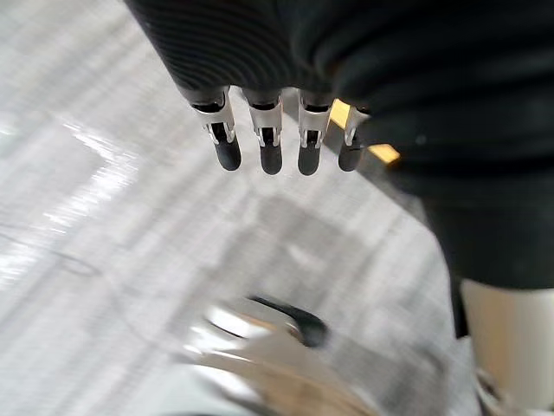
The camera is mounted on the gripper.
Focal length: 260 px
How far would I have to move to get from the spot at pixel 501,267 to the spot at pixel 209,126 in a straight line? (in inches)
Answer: The distance is about 5.1 inches.
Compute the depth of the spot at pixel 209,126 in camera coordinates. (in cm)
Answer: Somewhere near 13.4 centimeters.
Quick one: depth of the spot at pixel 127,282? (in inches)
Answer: Its depth is about 21.1 inches.
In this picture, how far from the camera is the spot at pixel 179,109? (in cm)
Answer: The depth is 63.0 centimeters.
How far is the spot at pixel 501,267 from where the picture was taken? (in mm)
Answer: 70 millimeters from the camera.
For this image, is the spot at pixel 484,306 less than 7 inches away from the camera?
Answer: yes
